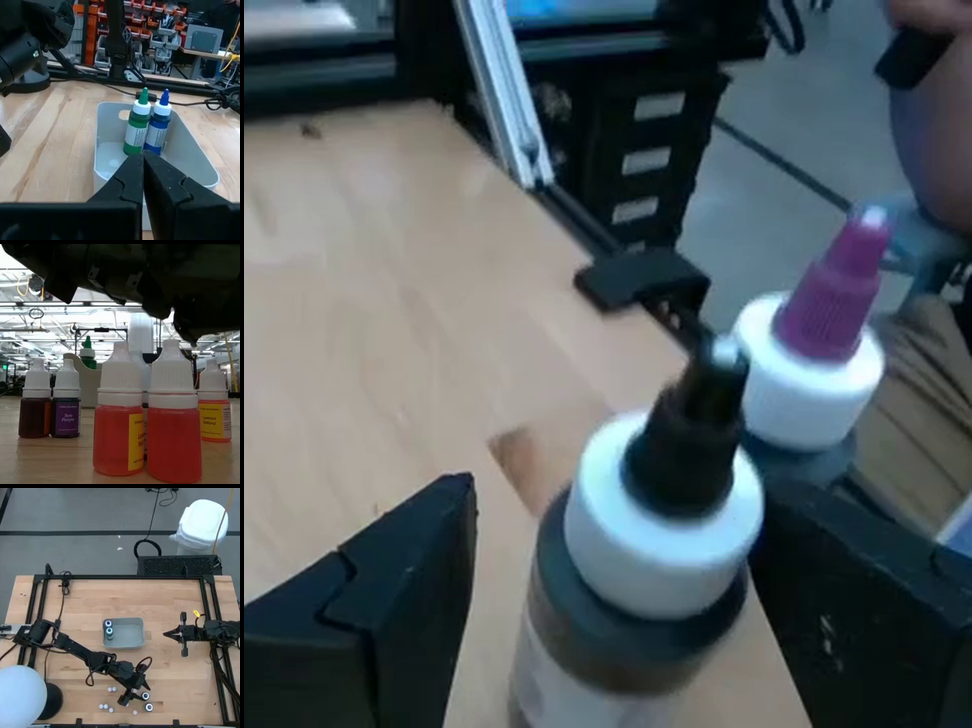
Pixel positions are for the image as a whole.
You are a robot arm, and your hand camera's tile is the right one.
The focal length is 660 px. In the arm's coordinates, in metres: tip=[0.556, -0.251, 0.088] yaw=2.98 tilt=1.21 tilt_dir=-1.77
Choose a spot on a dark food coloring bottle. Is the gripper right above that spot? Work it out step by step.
Dark food coloring bottle: at (645, 531)
Spot straight below the gripper: (604, 487)
Offset right in the image ~ 0.001 m
Offset up in the image ~ -0.021 m
Image right, in the arm's axes = (cos(yaw), sin(yaw)) = (cos(2.98), sin(2.98)) = (-0.987, 0.161)
Image up, in the arm's axes = (-sin(yaw), cos(yaw)) = (-0.161, -0.987)
Move = offset right * image right + offset up * image up = 0.001 * (-0.987, 0.161) + (-0.021) * (-0.161, -0.987) = (0.002, 0.021) m
New position = tip + move = (0.556, -0.251) + (0.002, 0.021) = (0.558, -0.230) m
Length of the move = sqrt(0.002**2 + 0.021**2) = 0.021 m
Lined up (within 0.02 m)? 0.021 >= 0.02, so no
